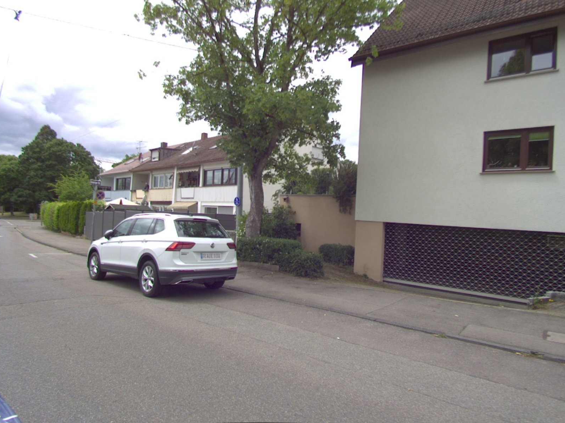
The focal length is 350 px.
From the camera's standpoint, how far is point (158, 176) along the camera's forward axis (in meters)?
32.8

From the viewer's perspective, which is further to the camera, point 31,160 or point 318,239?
point 31,160

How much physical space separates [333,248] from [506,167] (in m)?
6.50

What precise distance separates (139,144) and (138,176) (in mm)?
16122

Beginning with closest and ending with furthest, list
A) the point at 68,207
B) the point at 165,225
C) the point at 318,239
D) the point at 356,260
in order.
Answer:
the point at 165,225 < the point at 356,260 < the point at 318,239 < the point at 68,207

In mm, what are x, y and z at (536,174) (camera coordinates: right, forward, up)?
(7068, 10262, 999)

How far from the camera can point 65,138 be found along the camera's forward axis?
73.8 m

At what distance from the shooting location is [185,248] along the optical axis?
21.5 ft

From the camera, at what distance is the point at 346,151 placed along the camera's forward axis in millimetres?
11917

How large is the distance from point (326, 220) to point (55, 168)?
74906mm

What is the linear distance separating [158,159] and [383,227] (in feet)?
86.2

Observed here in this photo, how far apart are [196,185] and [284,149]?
13.6m

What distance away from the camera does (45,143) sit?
73.1m

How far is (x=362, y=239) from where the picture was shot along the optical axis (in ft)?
43.1

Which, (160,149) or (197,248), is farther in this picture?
(160,149)

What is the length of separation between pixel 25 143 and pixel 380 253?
82.9m

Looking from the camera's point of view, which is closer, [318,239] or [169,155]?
[318,239]

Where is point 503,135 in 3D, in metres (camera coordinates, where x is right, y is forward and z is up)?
(8.08, 13.45, 2.70)

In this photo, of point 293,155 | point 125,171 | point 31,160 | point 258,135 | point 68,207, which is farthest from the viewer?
point 31,160

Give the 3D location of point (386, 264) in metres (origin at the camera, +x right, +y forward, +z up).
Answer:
(3.71, 12.86, -1.86)

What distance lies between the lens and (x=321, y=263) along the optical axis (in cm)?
1008

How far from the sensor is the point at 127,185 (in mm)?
36971

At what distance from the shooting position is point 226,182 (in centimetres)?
2436
